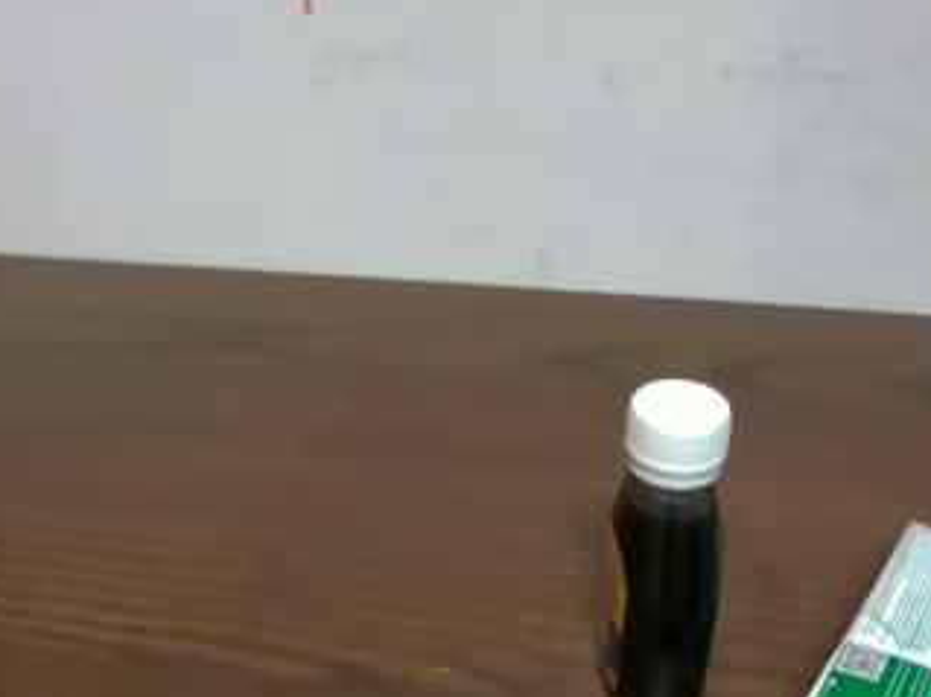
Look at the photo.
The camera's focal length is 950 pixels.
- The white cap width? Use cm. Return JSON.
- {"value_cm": 2.8}
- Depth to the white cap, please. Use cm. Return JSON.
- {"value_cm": 26.7}
